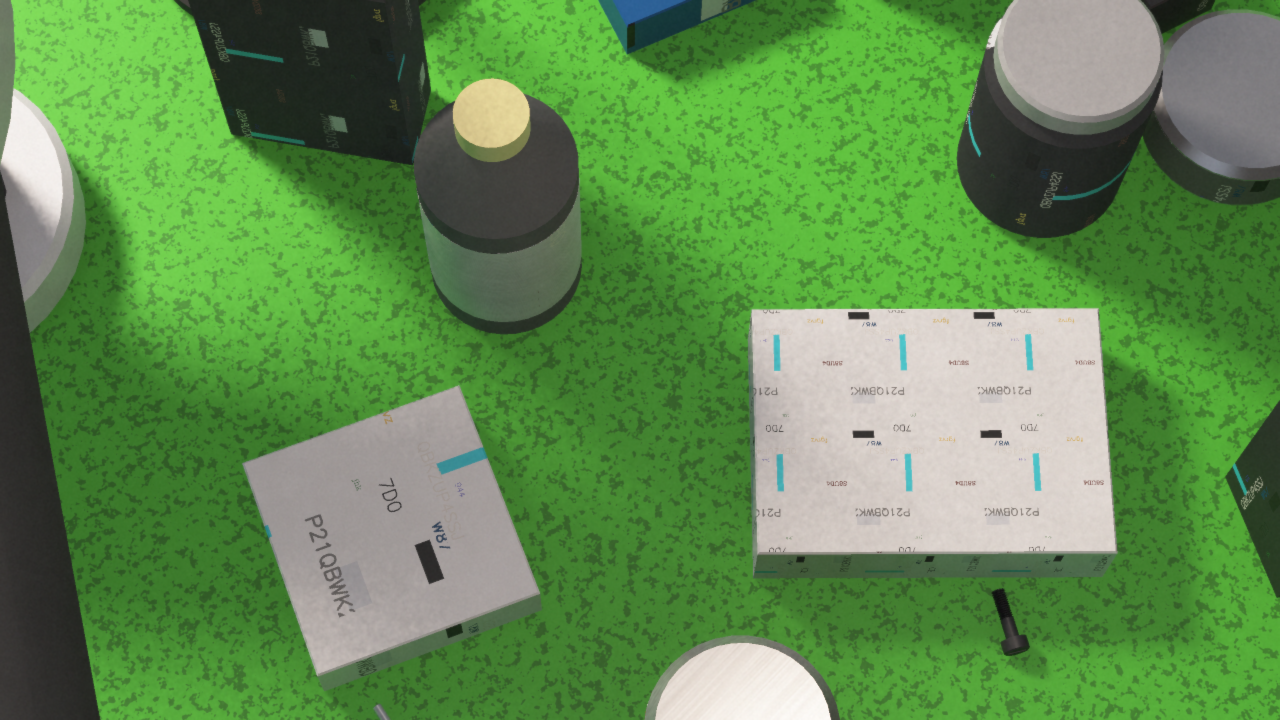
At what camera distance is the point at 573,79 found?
45.97 inches

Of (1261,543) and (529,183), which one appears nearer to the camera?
(529,183)

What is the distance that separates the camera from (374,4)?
3.323 feet

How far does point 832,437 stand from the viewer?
106.7cm

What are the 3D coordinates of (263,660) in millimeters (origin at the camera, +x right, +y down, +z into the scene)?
(-158, 126, 1069)

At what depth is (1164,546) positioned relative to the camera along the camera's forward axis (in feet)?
3.577

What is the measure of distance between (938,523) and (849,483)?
4.0cm

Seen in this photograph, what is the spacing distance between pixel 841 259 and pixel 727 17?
131 mm

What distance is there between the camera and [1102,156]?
1061 millimetres

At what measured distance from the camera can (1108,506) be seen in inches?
41.64

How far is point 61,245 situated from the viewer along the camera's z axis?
43.36 inches

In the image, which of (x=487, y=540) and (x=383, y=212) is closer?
(x=487, y=540)

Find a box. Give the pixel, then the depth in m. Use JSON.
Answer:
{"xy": [929, 444], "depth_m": 1.067}

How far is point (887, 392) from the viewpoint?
1075 millimetres

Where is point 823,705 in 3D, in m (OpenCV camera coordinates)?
(0.069, 0.129, 0.952)

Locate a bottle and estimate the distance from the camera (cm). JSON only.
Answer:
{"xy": [500, 208], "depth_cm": 101.7}

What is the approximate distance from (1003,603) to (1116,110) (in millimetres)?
211

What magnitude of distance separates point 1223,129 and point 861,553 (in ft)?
0.841
